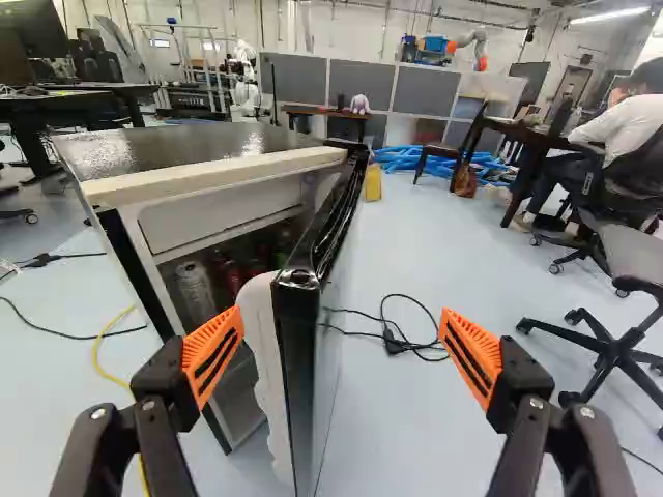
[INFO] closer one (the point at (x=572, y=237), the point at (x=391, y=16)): The point at (x=572, y=237)
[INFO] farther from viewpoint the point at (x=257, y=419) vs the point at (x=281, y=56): The point at (x=281, y=56)
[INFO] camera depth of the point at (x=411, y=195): 2.71 m
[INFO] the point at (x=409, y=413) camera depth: 0.85 m
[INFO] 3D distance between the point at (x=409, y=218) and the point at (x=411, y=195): 0.64 m
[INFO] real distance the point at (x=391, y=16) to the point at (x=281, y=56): 5.27 m
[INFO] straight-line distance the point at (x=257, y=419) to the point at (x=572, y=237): 2.52 m
